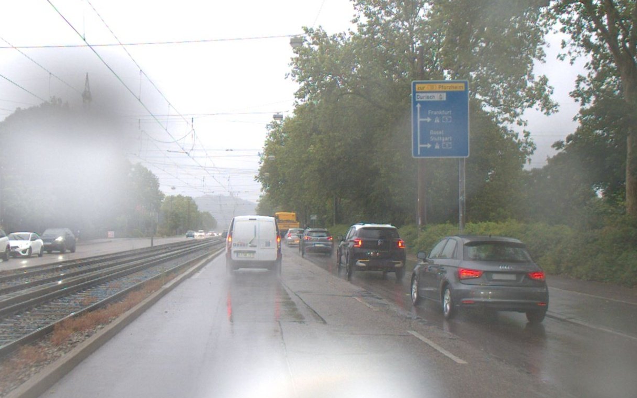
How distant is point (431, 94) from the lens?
3985cm

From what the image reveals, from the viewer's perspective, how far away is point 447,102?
3982cm

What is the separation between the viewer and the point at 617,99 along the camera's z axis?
2804 cm

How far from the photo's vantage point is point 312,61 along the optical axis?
160 ft

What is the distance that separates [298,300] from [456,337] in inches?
238

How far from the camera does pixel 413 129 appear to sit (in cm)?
3979

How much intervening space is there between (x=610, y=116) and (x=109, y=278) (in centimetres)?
1534

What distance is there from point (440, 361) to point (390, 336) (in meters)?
2.41

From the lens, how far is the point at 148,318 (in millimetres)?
13694

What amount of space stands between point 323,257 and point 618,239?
22615 mm

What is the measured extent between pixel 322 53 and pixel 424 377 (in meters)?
43.4

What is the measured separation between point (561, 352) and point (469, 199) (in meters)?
42.7

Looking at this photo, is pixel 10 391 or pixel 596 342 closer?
pixel 10 391

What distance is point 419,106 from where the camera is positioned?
39.8 metres

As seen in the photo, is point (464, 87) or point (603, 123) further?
point (464, 87)

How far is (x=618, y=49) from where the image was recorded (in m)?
27.2

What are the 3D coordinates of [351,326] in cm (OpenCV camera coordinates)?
(51, 187, 1308)

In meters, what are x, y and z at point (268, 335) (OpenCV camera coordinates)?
(-1.50, 3.87, 25.22)

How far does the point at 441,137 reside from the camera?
3974cm

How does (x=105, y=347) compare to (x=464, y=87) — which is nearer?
(x=105, y=347)

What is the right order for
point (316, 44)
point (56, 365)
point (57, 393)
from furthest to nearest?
point (316, 44), point (56, 365), point (57, 393)

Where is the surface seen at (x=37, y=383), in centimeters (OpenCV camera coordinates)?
(-253, 158, 745)

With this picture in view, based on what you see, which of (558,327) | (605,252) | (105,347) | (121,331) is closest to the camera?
(105,347)
